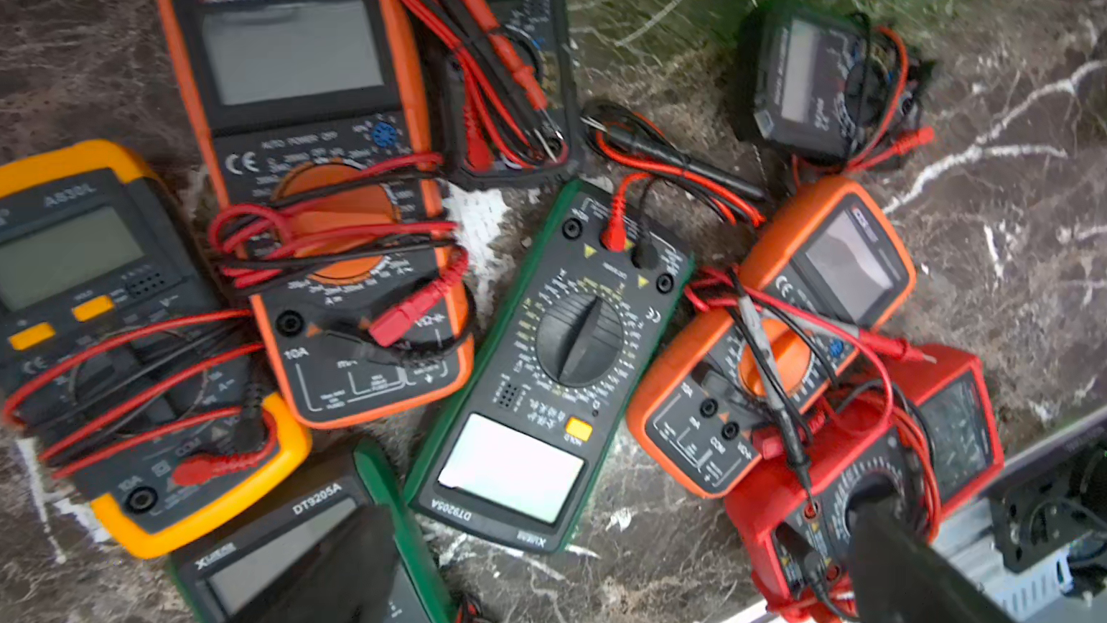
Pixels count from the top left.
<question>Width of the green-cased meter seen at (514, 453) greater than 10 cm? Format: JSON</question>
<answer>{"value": false}</answer>
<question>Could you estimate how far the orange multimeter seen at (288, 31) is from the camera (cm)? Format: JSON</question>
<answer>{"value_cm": 18.0}</answer>
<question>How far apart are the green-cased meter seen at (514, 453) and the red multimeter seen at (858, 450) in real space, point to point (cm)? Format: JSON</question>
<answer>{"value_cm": 18.2}</answer>
